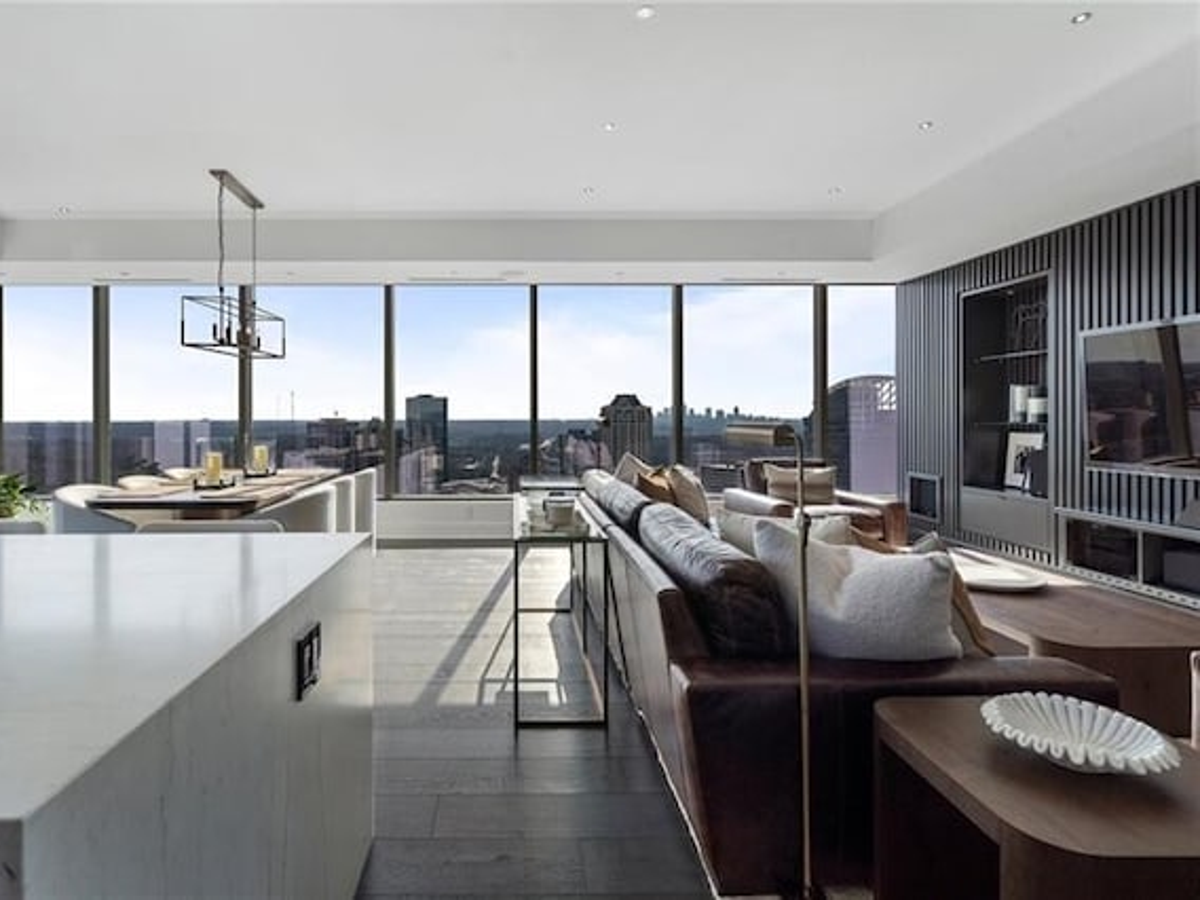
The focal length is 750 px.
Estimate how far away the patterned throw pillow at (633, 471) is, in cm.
530.7
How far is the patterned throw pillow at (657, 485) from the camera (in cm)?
444.9
